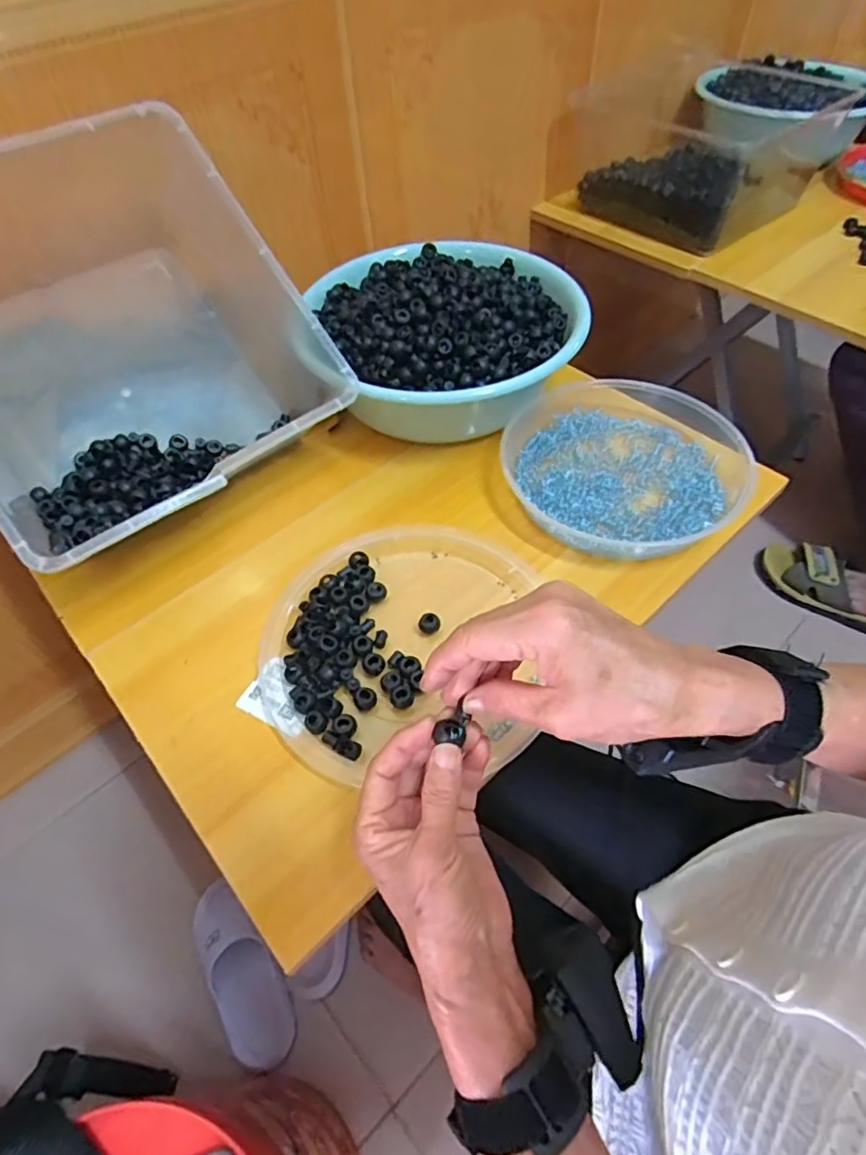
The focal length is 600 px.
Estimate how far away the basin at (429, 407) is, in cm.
65.2
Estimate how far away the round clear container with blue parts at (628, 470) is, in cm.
58.8
